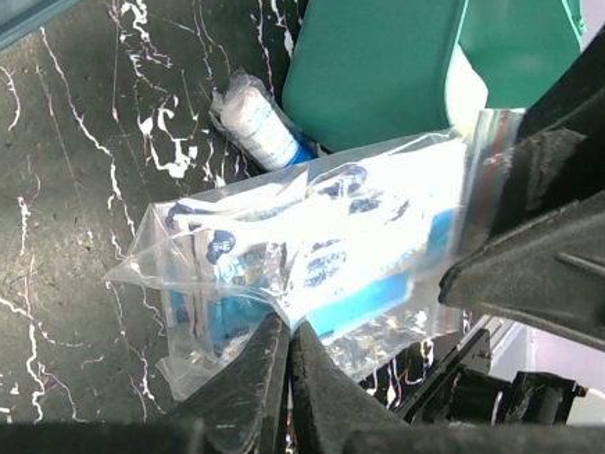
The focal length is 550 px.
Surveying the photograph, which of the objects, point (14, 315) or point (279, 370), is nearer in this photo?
point (279, 370)

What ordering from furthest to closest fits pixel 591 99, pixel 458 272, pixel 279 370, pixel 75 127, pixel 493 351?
1. pixel 493 351
2. pixel 75 127
3. pixel 591 99
4. pixel 458 272
5. pixel 279 370

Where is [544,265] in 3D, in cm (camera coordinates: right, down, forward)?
(7.2, 1.2, 16.1)

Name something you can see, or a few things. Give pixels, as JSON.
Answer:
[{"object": "clear plastic bag", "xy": [305, 246]}]

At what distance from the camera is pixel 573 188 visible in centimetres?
18.6

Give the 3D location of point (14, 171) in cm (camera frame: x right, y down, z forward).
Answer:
(-13.1, -2.5, 24.6)

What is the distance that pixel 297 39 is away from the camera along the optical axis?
375 millimetres

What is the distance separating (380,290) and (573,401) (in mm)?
470

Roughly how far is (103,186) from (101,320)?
71 millimetres

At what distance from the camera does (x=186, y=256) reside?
147 mm

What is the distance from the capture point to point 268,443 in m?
0.074

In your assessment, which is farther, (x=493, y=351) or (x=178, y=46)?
(x=493, y=351)

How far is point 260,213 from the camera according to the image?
0.490 feet

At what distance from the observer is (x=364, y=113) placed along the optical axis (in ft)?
1.096

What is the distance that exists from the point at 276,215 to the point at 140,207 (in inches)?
6.69

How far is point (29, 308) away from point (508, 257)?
0.218 meters

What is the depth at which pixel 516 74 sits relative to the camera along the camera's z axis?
494 millimetres

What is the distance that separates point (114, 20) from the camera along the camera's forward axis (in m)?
0.277
